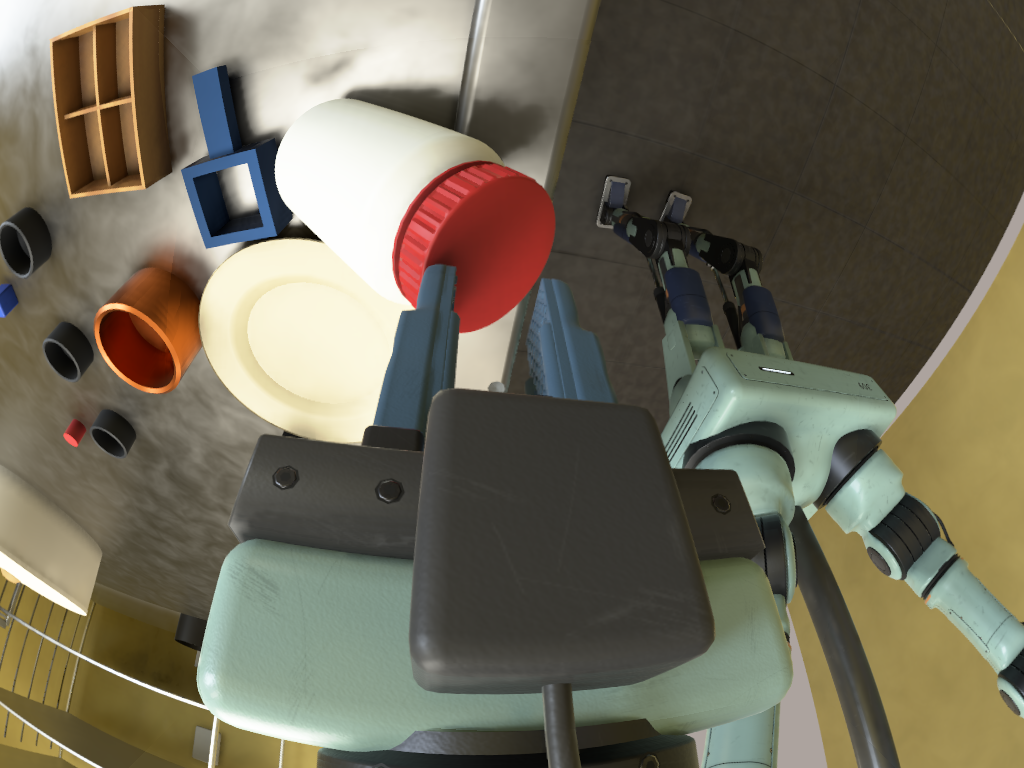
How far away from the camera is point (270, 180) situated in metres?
0.24

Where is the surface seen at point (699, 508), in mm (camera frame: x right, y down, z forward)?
(35, 23, 75)

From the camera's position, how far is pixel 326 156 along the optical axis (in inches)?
6.55

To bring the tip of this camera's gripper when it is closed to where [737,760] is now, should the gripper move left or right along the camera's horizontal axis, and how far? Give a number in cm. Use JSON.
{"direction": "right", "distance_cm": 17.2}

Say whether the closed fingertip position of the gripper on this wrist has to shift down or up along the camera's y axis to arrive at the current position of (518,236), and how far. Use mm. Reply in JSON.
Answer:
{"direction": "up", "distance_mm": 29}

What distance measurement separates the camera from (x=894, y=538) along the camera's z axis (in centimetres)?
43.5

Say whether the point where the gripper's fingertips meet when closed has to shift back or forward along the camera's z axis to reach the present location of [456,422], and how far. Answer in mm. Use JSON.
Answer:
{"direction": "back", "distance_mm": 104}

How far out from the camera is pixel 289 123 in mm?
229

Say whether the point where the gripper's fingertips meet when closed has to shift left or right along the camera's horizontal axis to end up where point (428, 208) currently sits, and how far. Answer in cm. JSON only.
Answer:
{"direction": "left", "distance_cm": 2.2}

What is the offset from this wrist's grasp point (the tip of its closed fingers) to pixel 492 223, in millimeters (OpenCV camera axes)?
(0, -29, -5)

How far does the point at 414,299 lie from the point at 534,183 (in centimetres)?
6.1

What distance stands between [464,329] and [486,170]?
64mm

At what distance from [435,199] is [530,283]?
6.4 centimetres

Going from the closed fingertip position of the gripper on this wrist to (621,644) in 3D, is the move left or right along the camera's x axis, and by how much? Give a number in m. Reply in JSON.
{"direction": "right", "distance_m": 0.017}

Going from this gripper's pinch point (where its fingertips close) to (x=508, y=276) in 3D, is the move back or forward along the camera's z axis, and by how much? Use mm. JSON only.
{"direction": "forward", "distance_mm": 21}

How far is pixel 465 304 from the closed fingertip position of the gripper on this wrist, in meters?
0.02

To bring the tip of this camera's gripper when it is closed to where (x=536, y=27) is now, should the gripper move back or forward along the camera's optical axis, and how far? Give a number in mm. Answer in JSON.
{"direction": "forward", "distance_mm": 33}

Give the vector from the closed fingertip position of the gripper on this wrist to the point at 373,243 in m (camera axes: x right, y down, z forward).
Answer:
(-0.045, -0.024, -0.001)

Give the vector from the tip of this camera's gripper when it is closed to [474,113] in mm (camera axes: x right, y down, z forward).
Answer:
(-15, -129, 68)

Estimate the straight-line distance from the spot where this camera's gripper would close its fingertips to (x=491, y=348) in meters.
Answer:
0.19
